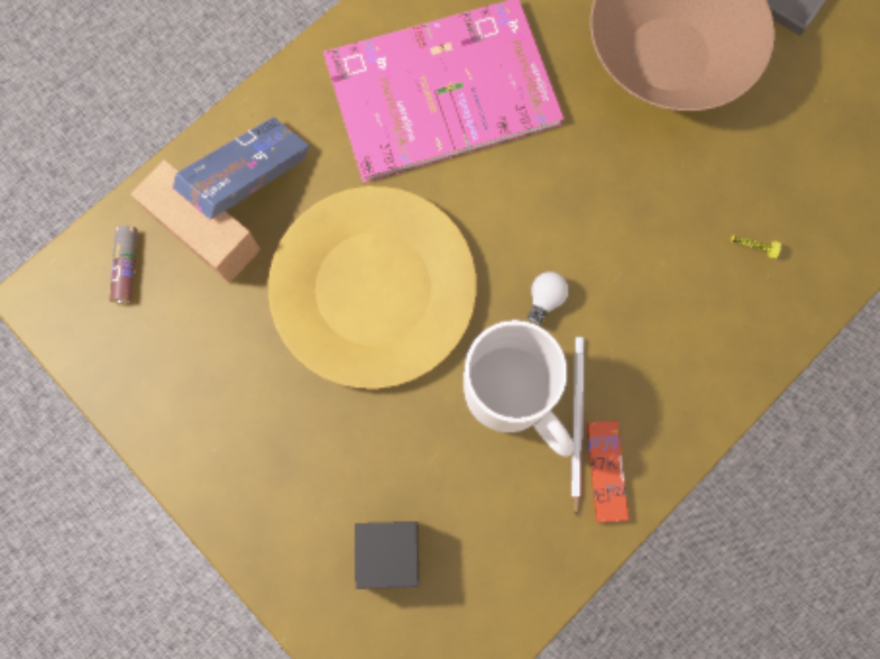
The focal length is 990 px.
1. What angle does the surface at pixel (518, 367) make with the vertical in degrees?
90
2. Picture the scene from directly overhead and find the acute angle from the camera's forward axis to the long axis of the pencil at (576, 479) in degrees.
4
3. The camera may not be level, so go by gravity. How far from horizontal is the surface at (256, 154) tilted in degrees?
32
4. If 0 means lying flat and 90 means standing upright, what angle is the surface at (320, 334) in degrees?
22
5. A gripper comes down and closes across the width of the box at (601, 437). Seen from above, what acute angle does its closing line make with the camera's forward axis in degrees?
86
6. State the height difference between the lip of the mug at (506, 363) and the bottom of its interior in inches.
4
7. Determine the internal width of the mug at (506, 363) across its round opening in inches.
3
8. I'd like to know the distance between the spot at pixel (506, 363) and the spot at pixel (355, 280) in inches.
6
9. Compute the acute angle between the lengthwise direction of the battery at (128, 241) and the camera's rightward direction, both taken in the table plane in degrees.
89
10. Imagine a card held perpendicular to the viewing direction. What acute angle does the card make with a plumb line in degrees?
79
